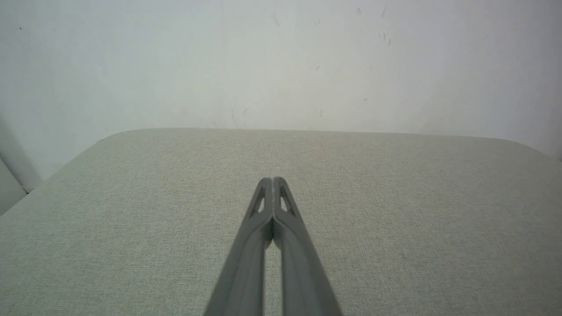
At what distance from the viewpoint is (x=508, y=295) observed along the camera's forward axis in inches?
7.62

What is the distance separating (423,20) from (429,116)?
0.29 m

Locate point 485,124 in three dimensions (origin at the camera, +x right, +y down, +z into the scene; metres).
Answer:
(0.681, -0.092, 0.693)

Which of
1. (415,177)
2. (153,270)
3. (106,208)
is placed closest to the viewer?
(153,270)

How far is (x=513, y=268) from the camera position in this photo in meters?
0.21

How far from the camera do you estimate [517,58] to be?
22.88 inches

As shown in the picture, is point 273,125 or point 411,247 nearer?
point 411,247

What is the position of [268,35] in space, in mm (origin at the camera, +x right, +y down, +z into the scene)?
(-28, -288, 532)

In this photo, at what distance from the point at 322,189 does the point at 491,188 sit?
10.40 inches

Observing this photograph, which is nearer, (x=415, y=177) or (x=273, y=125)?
(x=415, y=177)

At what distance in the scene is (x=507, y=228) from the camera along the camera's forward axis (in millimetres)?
252

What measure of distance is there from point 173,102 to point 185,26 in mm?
201

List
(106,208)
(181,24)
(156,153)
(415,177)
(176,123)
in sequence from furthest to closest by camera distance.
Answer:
(176,123), (181,24), (156,153), (415,177), (106,208)

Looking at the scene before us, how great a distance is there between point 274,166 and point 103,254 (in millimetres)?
229

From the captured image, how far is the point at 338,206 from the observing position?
0.27 metres

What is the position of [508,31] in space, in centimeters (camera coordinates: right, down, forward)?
(61.3, -32.5, 54.2)

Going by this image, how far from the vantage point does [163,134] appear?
0.47 metres

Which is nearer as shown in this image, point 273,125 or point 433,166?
point 433,166

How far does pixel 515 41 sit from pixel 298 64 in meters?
0.61

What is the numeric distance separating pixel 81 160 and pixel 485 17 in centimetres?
97.2

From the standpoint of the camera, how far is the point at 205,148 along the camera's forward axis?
1.303 ft

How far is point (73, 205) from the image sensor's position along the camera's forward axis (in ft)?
0.89

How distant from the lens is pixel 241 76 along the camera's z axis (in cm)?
58.1
